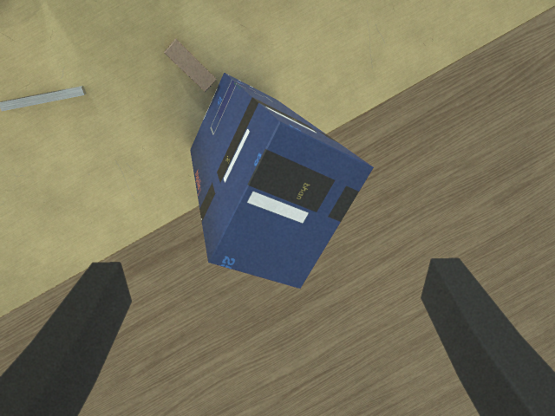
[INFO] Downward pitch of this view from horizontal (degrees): 60 deg
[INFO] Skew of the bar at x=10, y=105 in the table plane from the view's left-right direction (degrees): 9 deg
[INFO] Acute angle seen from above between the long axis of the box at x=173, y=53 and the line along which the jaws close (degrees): 47 deg
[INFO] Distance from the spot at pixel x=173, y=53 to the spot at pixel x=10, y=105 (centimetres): 17 cm
